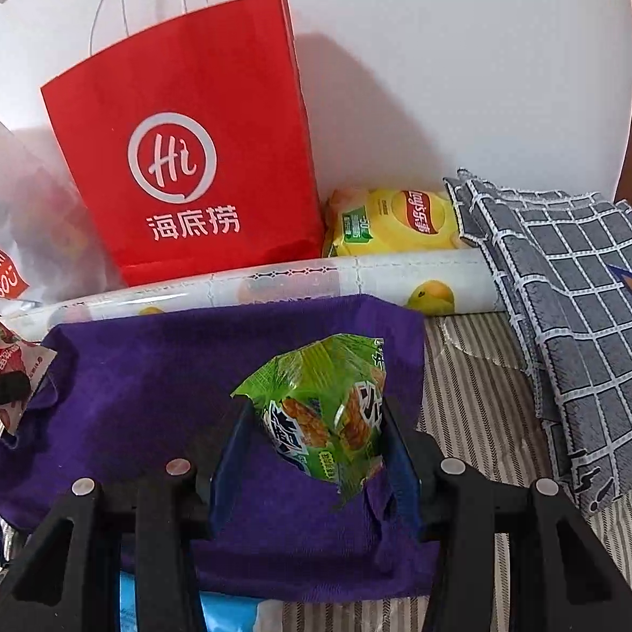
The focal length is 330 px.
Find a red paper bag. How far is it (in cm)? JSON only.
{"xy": [180, 129], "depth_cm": 21.1}
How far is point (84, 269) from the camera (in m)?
0.315
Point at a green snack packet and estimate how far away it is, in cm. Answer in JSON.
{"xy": [318, 396], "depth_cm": 9.9}
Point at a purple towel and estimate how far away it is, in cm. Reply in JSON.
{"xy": [130, 389], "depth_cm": 25.4}
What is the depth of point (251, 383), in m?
0.120
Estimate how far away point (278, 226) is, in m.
0.274
